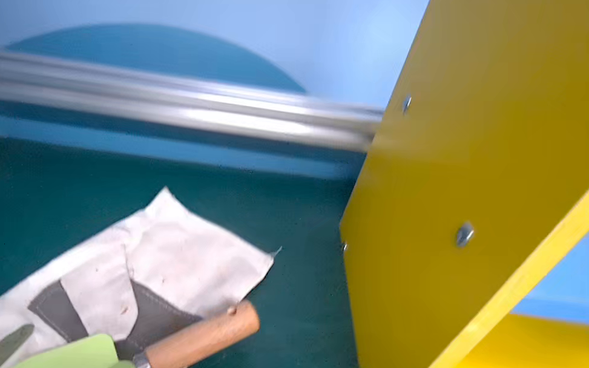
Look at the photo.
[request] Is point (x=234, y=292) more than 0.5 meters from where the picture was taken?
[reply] Nope.
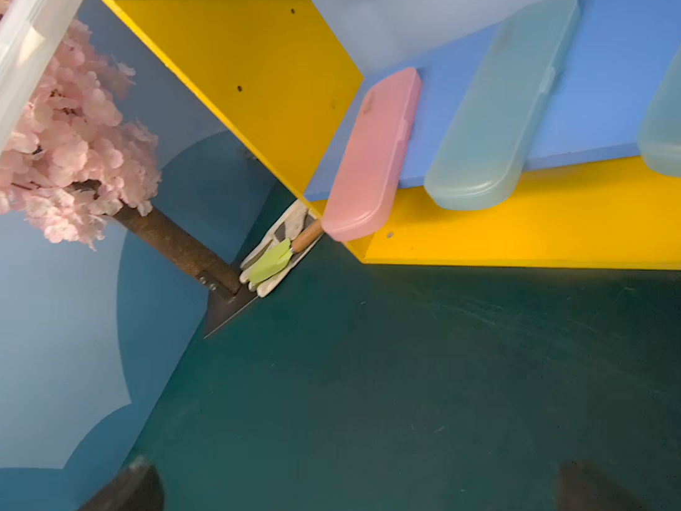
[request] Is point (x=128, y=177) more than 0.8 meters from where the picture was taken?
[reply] Nope.
